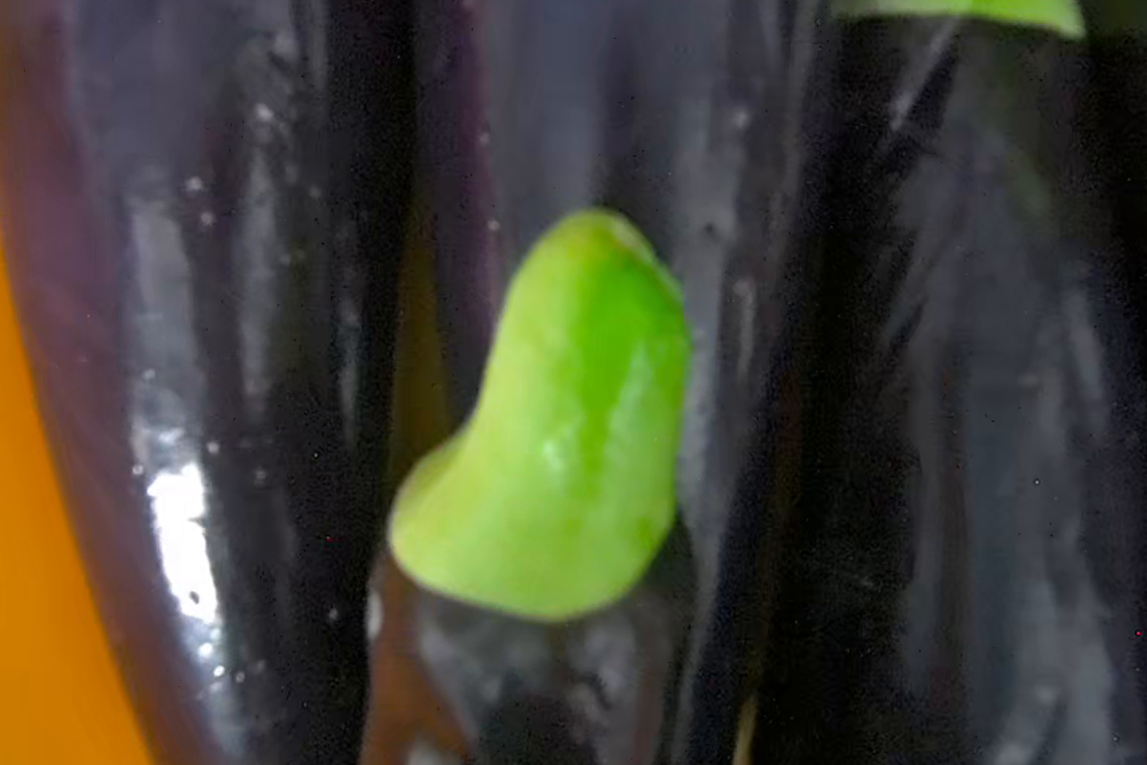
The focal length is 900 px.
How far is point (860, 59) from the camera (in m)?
0.083
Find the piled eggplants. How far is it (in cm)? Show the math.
Position in the image: (190, 180)
Opposite edges: (7, 267), (401, 267)
Size in the image = 401 - 7 = 394 px
True size: about 3.6 cm
Distance from the camera = focal length * true size / size in the image = 900 * 3.6 / 394 = 8.2 cm
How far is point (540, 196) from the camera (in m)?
0.071
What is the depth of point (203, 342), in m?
0.080
